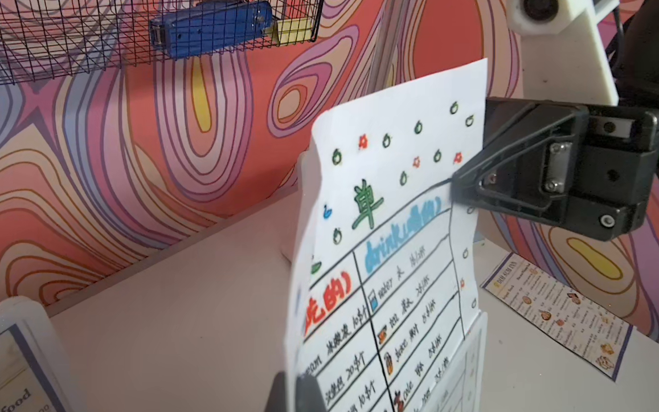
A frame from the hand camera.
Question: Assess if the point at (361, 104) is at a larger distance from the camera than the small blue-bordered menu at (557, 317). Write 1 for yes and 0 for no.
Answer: 0

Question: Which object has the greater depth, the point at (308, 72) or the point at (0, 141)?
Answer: the point at (308, 72)

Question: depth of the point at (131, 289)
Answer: 57.6 centimetres

